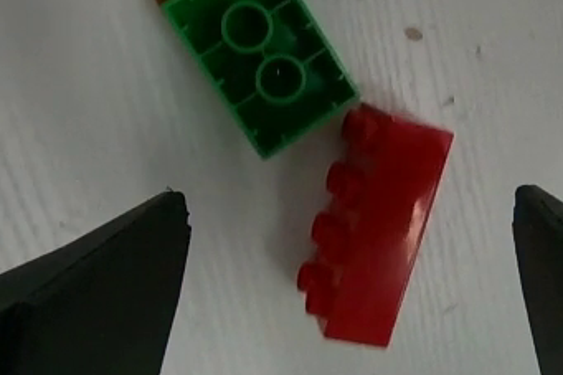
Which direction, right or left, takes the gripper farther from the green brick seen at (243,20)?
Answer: Right
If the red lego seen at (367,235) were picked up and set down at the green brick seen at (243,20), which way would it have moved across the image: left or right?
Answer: Left
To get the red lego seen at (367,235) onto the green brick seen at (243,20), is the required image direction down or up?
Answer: Up
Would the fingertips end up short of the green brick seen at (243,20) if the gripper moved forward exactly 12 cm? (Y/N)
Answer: N
